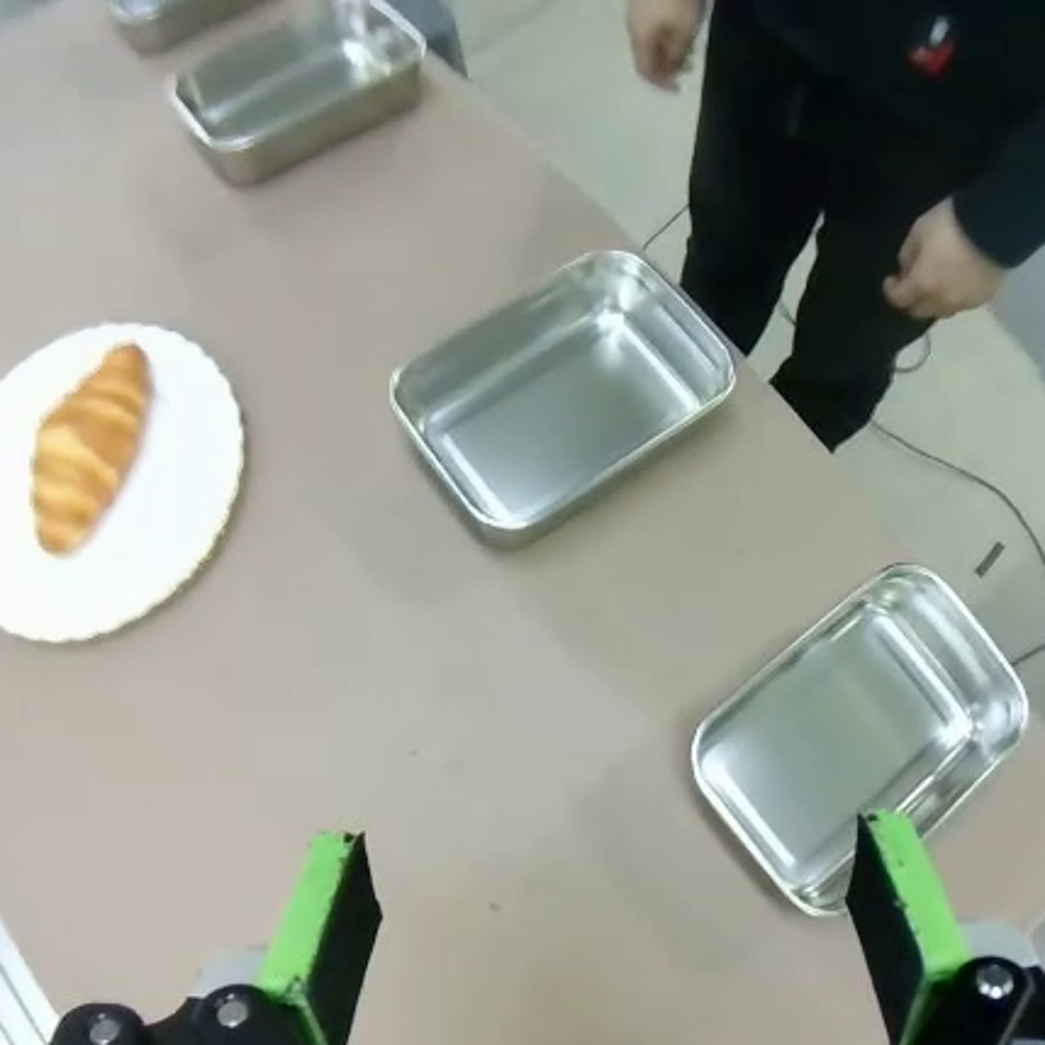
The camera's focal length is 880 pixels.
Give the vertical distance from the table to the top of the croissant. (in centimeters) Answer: Its top is 4.7cm up.
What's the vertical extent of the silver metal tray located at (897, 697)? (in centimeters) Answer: It stands 4.9cm high.
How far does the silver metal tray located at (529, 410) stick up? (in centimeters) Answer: It stands 4.3cm high.
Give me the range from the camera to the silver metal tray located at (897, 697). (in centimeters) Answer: I'd say 50.6cm.
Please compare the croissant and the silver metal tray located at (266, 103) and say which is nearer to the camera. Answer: The nearer one is the croissant.
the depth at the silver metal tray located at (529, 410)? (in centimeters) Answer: It's roughly 54.6cm from the lens.
